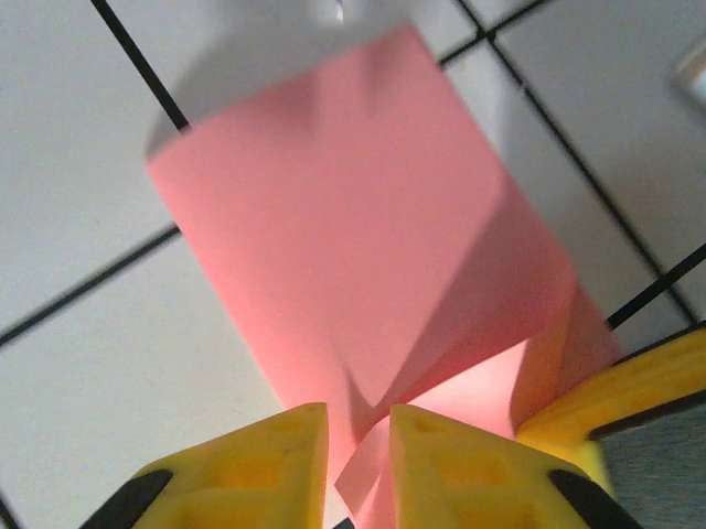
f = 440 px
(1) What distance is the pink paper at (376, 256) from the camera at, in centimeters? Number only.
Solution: 13
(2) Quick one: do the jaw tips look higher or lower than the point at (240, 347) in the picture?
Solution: Lower.
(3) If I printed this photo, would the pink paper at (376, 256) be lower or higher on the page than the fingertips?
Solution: Higher.
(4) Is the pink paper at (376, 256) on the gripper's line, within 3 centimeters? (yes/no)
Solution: Yes.
